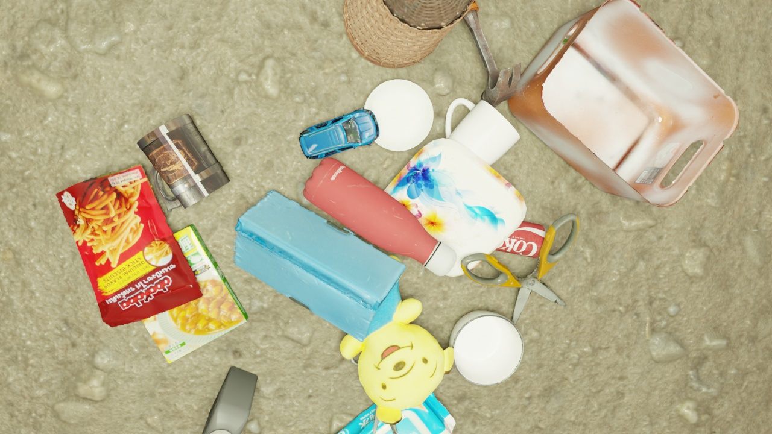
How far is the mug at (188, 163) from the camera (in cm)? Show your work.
Edges: (161, 125), (200, 200)
Real size parallel to the image plane ≈ 11.9 cm
Apparent size = √((200 - 161)² + (200 - 125)²) = 85 px
Focal length ≈ 550 px
Depth = focal length · real size / apparent size = 550 · 11.9 / 85 = 77.0 cm
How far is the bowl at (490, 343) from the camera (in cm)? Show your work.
Edges: (486, 310), (486, 385)
Real size parallel to the image plane ≈ 11.9 cm
Apparent size = 385 - 310 = 75 px
Depth = focal length · real size / apparent size = 550 · 11.9 / 75 = 87.3 cm
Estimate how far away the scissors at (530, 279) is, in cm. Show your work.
Edges: (463, 272), (578, 224)
Real size parallel to the image plane ≈ 19.2 cm
Apparent size = √((578 - 463)² + (272 - 224)²) = 125 px
Depth = focal length · real size / apparent size = 550 · 19.2 / 125 = 84.5 cm
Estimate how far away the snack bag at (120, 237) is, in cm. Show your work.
Edges: (102, 175), (155, 314)
Real size parallel to the image plane ≈ 20.8 cm
Apparent size = √((155 - 102)² + (314 - 175)²) = 149 px
Depth = focal length · real size / apparent size = 550 · 20.8 / 149 = 76.8 cm
